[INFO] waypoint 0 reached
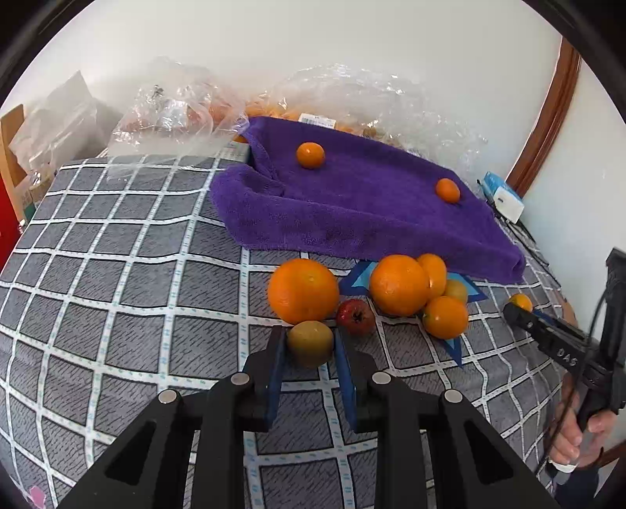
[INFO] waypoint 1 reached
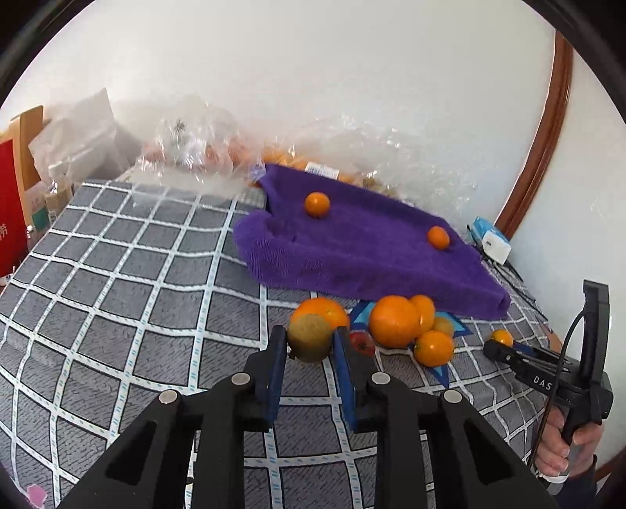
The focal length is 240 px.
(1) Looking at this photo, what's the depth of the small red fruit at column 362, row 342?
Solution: 15.4 cm
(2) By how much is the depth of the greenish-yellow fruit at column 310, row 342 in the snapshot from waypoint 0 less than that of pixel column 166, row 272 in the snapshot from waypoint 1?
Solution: 5.4 cm
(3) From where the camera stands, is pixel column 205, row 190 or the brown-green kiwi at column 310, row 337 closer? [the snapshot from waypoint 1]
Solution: The brown-green kiwi at column 310, row 337
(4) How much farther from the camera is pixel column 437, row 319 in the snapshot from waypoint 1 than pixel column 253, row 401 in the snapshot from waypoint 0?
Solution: 13.0 cm
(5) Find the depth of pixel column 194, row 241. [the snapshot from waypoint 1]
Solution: 20.3 cm
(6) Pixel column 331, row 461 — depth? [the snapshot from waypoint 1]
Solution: 10.0 cm
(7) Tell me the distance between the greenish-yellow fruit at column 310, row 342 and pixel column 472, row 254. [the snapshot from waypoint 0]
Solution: 18.5 cm
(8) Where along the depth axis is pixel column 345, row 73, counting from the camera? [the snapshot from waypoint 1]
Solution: 35.8 cm
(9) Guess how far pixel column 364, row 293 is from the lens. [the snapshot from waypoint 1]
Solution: 20.6 cm
